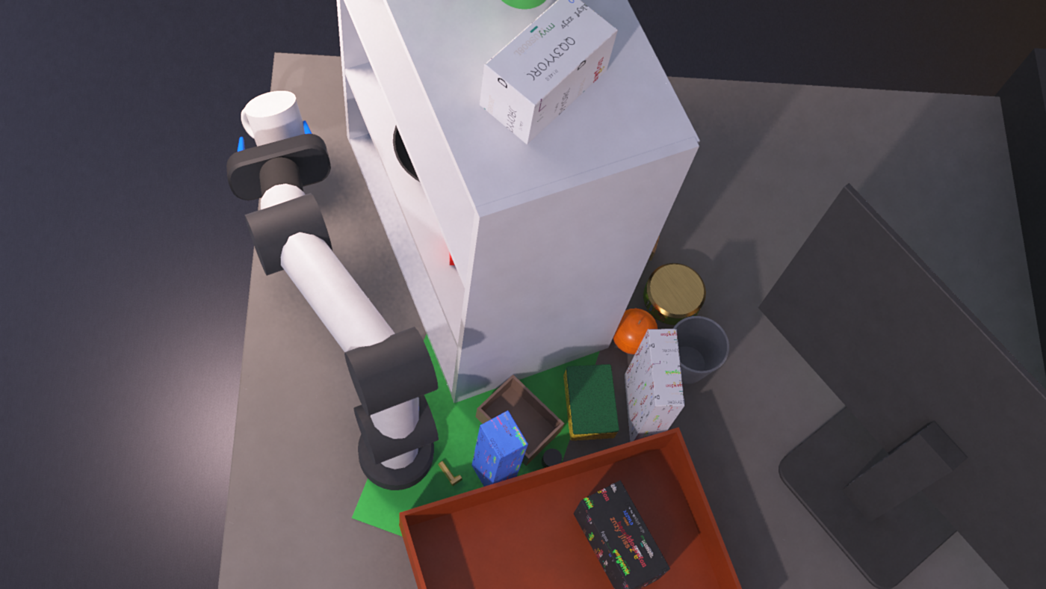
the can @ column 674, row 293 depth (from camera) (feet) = 5.7
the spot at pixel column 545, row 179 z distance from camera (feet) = 3.9
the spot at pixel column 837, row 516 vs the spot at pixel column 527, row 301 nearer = spot at pixel column 527, row 301
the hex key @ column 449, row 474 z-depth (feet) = 5.3
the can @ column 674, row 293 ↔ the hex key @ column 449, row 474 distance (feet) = 1.3
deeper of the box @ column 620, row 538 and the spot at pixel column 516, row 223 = box @ column 620, row 538
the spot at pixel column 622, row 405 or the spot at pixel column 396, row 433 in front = spot at pixel column 396, row 433
